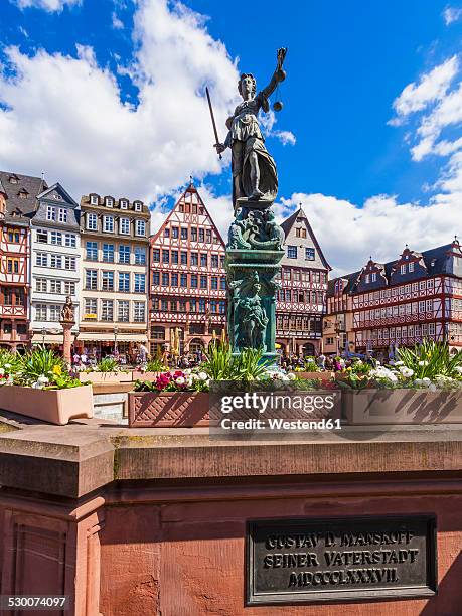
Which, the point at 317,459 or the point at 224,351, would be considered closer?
the point at 317,459

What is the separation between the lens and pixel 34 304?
4053 cm

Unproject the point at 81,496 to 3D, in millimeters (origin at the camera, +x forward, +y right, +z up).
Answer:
(2697, -976, -1228)

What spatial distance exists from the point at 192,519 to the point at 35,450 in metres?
1.25

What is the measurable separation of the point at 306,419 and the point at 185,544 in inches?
52.7

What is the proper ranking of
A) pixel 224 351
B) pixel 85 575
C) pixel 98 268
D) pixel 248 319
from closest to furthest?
pixel 85 575 → pixel 224 351 → pixel 248 319 → pixel 98 268

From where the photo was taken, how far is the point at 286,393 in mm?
3525

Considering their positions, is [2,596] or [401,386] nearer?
[2,596]

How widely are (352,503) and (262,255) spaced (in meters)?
4.98

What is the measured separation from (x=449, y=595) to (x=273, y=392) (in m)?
2.09

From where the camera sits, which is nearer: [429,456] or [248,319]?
[429,456]

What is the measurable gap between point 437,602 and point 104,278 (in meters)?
44.4

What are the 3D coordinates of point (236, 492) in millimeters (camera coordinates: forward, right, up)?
(3111, 38, -1386)

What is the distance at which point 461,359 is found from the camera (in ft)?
14.0

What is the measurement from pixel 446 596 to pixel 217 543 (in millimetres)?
1882

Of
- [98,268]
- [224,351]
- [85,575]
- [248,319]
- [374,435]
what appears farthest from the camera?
[98,268]

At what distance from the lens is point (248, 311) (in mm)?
7395

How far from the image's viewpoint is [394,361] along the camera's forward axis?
500cm

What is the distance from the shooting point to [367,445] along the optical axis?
124 inches

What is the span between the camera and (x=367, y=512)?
3270 millimetres

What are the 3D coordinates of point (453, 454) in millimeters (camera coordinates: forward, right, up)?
(3213, 1724, -1135)

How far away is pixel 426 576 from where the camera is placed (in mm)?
3305

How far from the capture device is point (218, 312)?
154 ft
